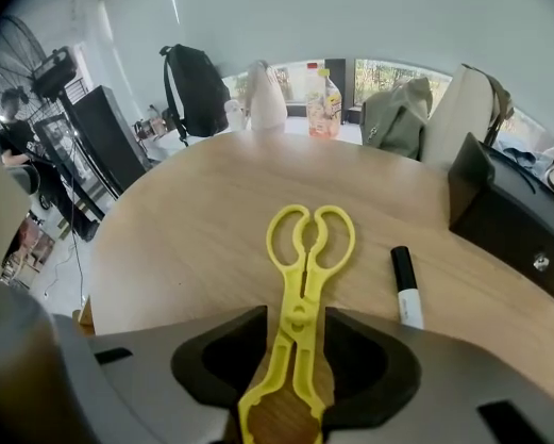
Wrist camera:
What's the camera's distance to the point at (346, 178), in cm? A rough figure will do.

The depth is 21 centimeters.

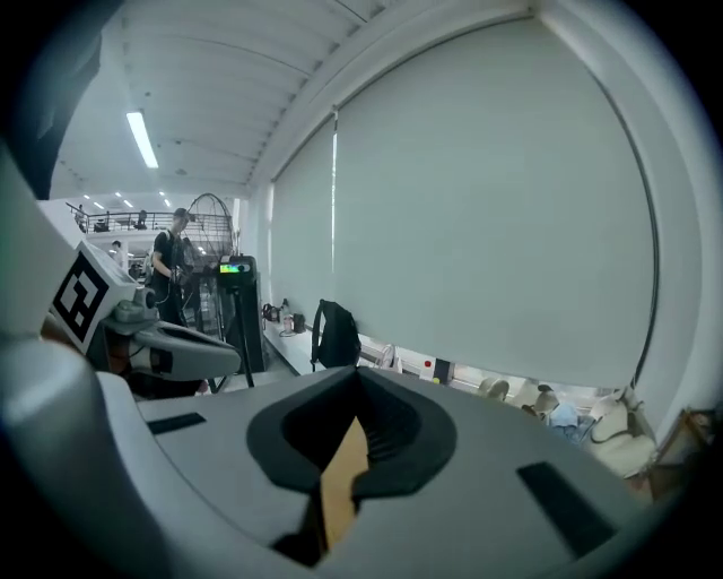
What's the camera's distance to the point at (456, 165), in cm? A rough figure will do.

The depth is 64 centimeters.

